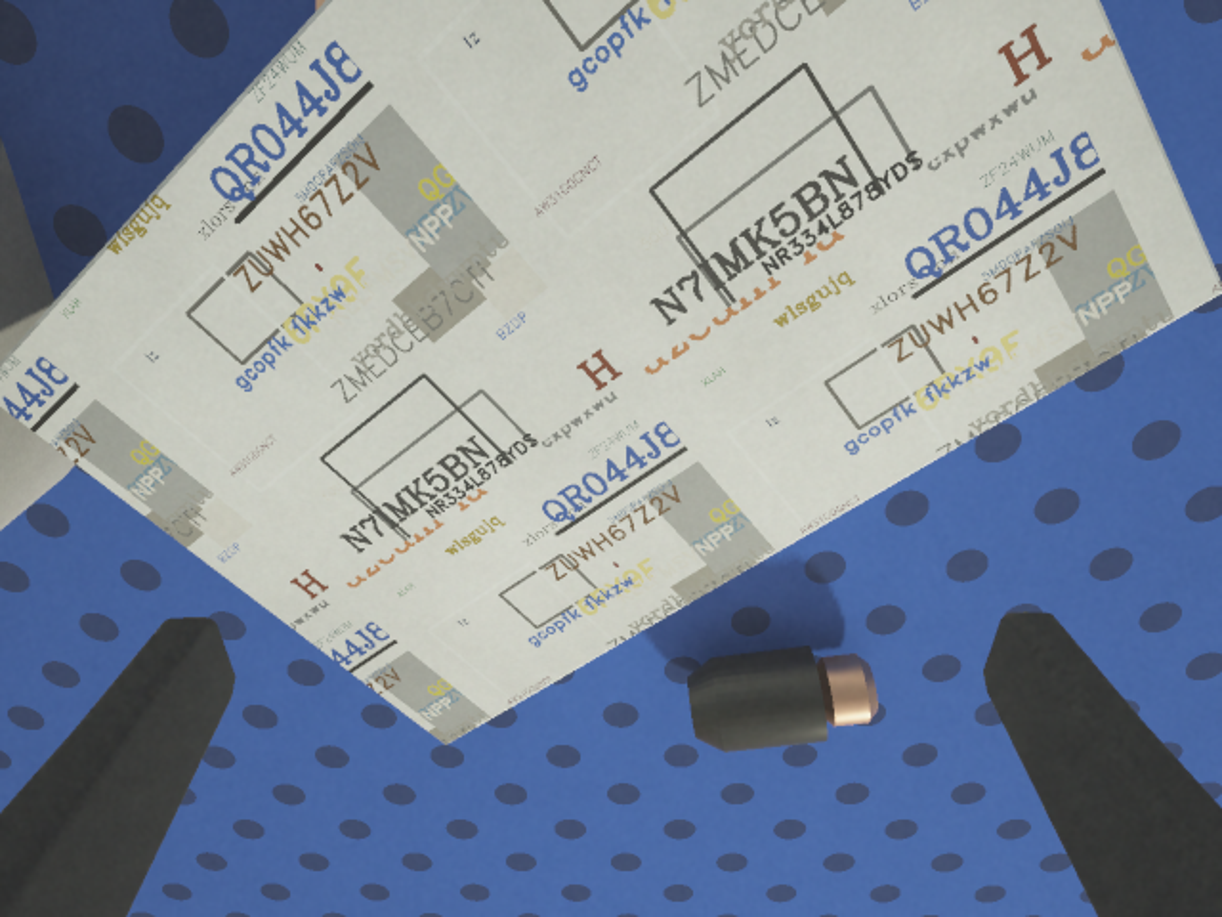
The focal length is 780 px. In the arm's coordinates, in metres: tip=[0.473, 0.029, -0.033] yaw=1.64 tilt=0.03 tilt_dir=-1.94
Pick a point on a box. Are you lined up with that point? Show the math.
Box: pixel (598, 306)
Spot straight below the gripper: (617, 400)
Error right in the picture: about -0.003 m
Error up in the picture: about 0.017 m
Picture right, in the arm's axes = (cos(yaw), sin(yaw)) = (cos(1.64), sin(1.64)) = (-0.069, 0.998)
Picture up, in the arm's axes = (-sin(yaw), cos(yaw)) = (-0.998, -0.069)
Move = error right * picture right + error up * picture up = -0.003 * (-0.069, 0.998) + 0.017 * (-0.998, -0.069) = (-0.017, -0.004) m
Goal = tip + move = (0.473, 0.029) + (-0.017, -0.004) = (0.456, 0.025) m
Distance to move = sqrt((-0.017)^2 + (-0.004)^2) = 0.017 m
Lined up (within 0.02 m)? 0.017 < 0.02, so yes
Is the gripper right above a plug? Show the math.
Plug: pixel (778, 698)
Spot straight below the gripper: (617, 400)
Error right in the picture: about 0.041 m
Error up in the picture: about -0.088 m
Picture right, in the arm's axes = (cos(yaw), sin(yaw)) = (cos(1.64), sin(1.64)) = (-0.069, 0.998)
Picture up, in the arm's axes = (-sin(yaw), cos(yaw)) = (-0.998, -0.069)
Move = error right * picture right + error up * picture up = 0.041 * (-0.069, 0.998) + (-0.088) * (-0.998, -0.069) = (0.085, 0.047) m
Goal = tip + move = (0.473, 0.029) + (0.085, 0.047) = (0.558, 0.076) m
Distance to move = sqrt(0.085^2 + 0.047^2) = 0.097 m
Lined up (within 0.02 m)? 0.097 >= 0.02, so no
